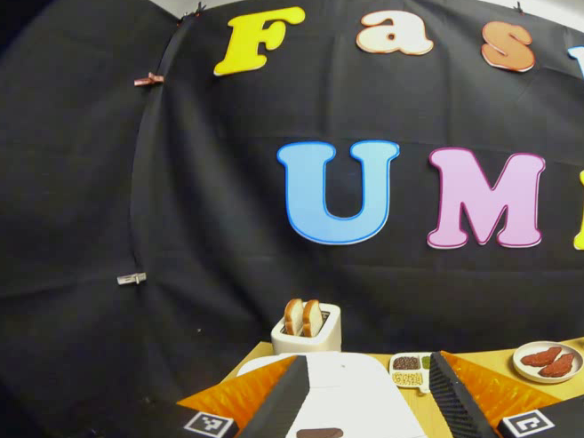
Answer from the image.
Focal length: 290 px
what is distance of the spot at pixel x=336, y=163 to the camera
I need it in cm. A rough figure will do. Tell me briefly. Close to 73cm.
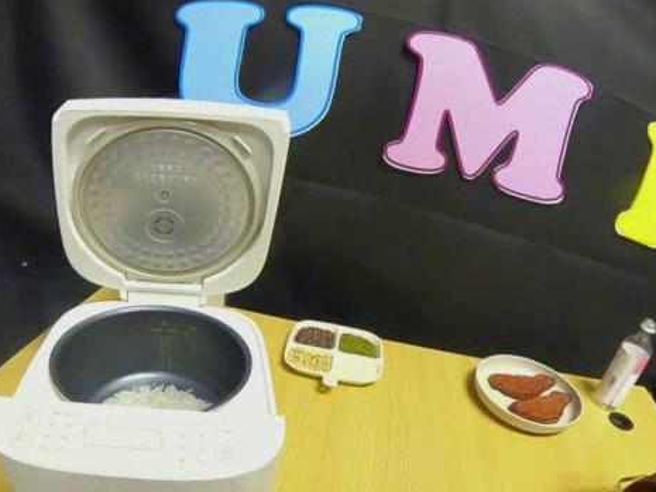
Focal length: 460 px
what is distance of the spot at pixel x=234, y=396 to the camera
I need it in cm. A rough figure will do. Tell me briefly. Close to 36cm.
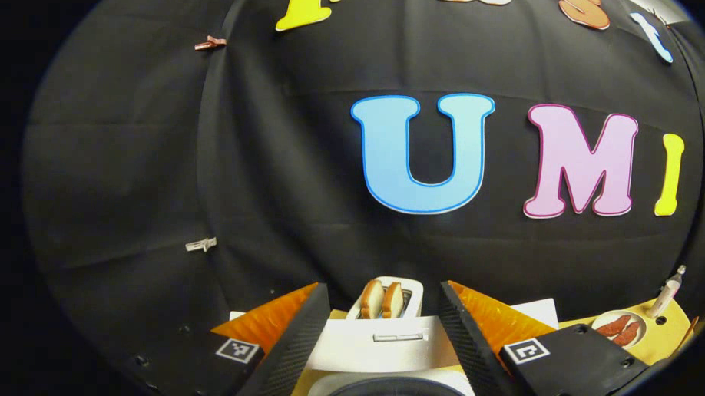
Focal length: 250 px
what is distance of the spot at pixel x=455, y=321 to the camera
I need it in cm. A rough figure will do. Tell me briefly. Close to 11cm.
